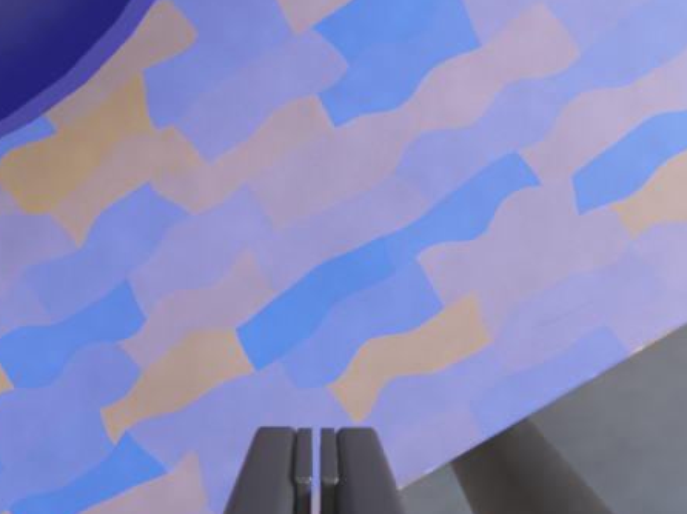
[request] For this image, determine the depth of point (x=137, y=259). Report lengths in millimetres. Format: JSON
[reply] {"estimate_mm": 184}
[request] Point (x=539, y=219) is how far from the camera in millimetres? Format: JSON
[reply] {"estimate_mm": 186}
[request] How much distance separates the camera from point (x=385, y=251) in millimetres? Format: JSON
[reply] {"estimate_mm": 186}
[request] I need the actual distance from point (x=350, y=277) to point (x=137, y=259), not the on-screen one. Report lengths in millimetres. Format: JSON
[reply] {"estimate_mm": 61}
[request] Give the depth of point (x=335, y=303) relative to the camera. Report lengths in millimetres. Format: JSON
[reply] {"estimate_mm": 187}
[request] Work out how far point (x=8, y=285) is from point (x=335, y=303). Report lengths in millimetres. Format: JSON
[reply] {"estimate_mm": 94}
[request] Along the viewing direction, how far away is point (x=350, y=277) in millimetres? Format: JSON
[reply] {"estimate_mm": 187}
